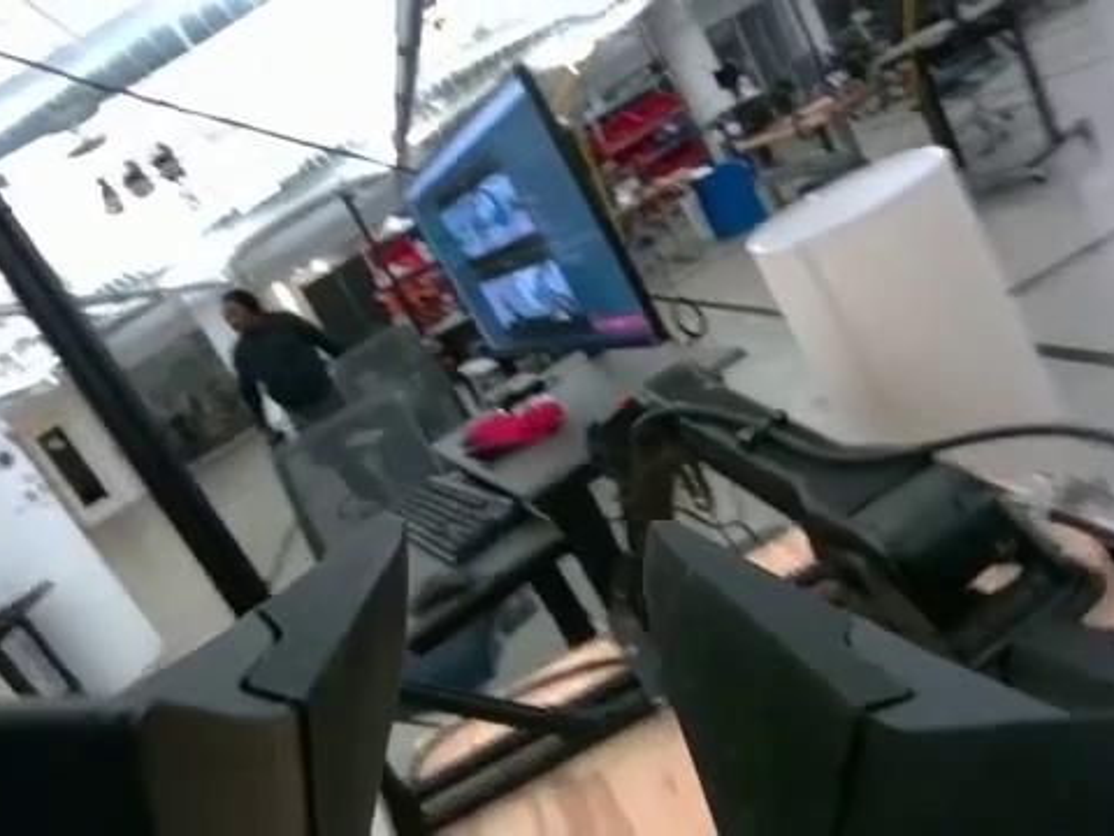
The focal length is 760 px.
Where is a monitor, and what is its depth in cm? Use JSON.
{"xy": [507, 207], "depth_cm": 120.8}
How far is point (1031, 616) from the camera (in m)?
0.333
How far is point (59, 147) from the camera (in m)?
3.523
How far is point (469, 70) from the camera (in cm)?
538.0
